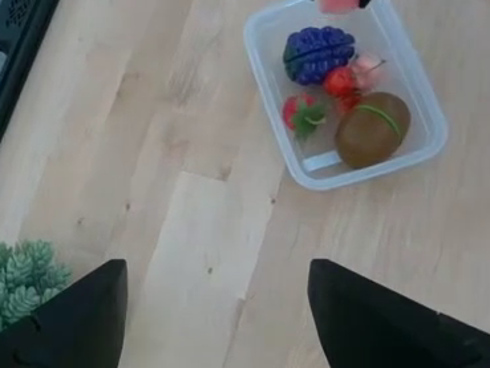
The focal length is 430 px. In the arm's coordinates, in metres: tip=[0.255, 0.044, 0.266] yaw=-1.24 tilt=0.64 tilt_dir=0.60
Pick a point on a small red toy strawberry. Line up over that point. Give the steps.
Small red toy strawberry: at (304, 112)
Going straight down, the gripper lands at: (257, 311)
Offset right in the picture ≈ 0.049 m
Offset up in the picture ≈ 0.166 m
Picture right, in the arm's axes = (cos(yaw), sin(yaw)) = (cos(-1.24), sin(-1.24)) = (0.325, -0.946)
Picture up, in the arm's axes = (-sin(yaw), cos(yaw)) = (0.946, 0.325)
Move = offset right × picture right + offset up × picture up = 0.049 × (0.325, -0.946) + 0.166 × (0.946, 0.325) = (0.173, 0.008) m
New position = tip + move = (0.255, 0.044) + (0.173, 0.008) = (0.428, 0.052) m
Distance to move = √(0.173² + 0.008²) = 0.173 m
Lined up before moving (within 0.02 m)? 0.173 ≥ 0.02, so no
